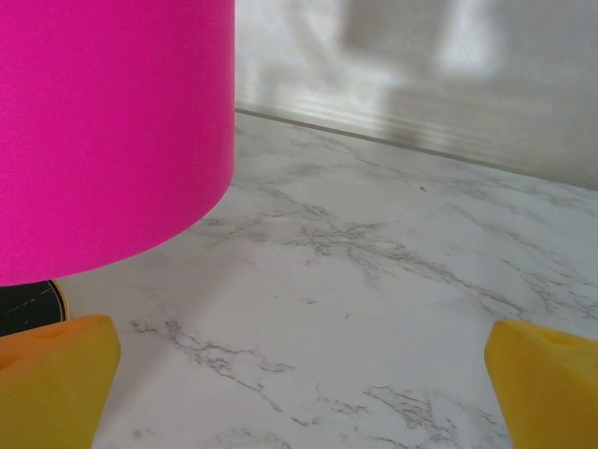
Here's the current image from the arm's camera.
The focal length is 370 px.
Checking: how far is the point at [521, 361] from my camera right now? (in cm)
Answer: About 8.0 cm from the camera.
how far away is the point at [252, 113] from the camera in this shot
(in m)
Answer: About 0.486 m from the camera.
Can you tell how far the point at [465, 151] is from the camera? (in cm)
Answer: The point at [465, 151] sits about 46.8 cm away.
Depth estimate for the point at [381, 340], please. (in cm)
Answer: Approximately 23.0 cm.
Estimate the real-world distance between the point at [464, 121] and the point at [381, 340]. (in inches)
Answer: 12.9 in or so.
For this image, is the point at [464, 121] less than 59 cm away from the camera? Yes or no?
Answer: yes
